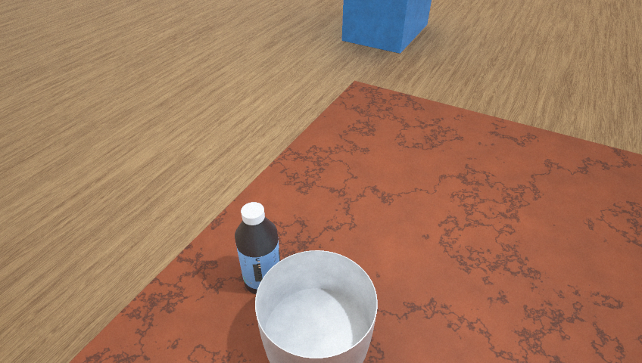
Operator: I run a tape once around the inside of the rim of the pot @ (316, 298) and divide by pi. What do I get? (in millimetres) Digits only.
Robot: 150
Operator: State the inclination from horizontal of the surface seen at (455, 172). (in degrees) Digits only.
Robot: 0
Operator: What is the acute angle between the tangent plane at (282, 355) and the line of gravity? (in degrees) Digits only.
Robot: 1
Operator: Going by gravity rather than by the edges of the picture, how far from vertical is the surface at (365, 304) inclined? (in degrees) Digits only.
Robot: 3
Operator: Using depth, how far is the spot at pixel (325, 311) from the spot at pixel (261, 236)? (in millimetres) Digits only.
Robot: 151
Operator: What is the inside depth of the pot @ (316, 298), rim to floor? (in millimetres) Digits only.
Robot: 86
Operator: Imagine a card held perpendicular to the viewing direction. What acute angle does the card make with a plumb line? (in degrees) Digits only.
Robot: 42
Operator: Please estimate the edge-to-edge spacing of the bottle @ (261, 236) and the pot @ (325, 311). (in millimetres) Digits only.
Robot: 21
